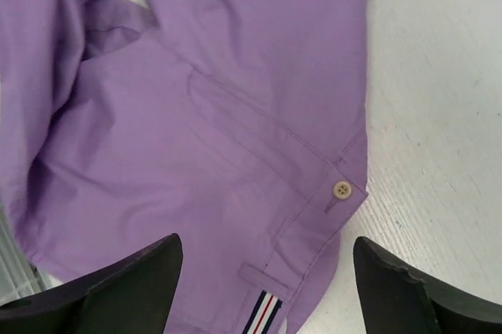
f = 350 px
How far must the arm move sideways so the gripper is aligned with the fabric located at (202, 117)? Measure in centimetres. left: 6.6 centimetres
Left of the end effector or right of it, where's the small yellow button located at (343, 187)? right
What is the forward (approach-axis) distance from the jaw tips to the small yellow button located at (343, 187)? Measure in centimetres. 10.8 centimetres
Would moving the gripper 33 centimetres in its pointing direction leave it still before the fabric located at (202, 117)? no
